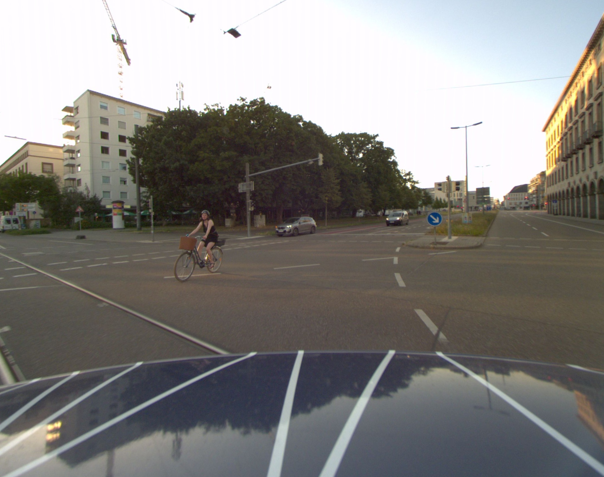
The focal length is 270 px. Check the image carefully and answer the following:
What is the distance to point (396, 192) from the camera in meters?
64.8

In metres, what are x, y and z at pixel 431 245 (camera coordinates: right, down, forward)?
(5.90, 0.28, 12.28)

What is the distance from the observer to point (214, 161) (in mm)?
25580

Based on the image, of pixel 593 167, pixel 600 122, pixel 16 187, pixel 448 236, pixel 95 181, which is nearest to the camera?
pixel 448 236

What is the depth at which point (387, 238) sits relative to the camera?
1754cm

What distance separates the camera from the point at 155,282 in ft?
23.7

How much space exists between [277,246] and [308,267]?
6567 millimetres

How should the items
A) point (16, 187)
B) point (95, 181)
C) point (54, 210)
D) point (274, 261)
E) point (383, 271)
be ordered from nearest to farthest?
point (383, 271) < point (274, 261) < point (16, 187) < point (54, 210) < point (95, 181)

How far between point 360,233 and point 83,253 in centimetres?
1920

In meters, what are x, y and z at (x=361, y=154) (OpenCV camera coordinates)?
(12.30, -17.51, 54.35)

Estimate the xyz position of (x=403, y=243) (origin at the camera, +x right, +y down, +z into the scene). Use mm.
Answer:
(5527, 237, 14585)

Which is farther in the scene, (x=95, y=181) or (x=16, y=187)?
(x=95, y=181)

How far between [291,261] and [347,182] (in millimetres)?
32041

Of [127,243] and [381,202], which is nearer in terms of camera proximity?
[127,243]

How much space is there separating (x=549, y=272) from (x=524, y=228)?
19.2 metres

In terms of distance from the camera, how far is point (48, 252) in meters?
15.0

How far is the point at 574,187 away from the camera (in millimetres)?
40061

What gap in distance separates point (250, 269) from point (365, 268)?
3591 millimetres

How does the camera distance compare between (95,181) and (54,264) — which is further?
(95,181)

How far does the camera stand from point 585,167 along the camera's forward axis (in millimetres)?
35261

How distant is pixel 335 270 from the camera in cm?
811

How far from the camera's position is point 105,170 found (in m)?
48.8

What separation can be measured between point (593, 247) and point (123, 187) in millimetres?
62519
